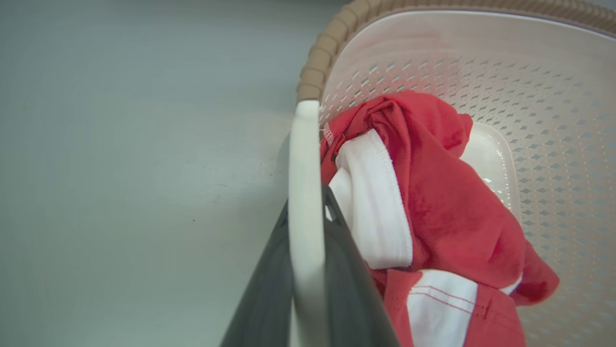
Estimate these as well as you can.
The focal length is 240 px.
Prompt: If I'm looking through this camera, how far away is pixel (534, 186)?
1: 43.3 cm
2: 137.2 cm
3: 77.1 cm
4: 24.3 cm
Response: 4

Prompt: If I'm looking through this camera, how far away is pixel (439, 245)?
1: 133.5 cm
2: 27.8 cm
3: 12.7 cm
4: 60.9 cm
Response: 3

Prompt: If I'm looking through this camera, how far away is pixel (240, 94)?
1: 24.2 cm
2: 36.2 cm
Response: 1

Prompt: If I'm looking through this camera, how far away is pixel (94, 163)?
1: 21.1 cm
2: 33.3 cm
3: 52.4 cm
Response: 1

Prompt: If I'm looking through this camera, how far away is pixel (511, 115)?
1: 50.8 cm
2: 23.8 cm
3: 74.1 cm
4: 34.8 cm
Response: 2

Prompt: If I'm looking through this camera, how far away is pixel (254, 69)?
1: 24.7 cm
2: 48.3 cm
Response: 1

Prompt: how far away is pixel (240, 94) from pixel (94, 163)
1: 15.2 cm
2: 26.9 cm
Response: 1

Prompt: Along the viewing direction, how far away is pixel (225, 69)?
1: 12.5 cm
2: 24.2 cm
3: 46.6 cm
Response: 2

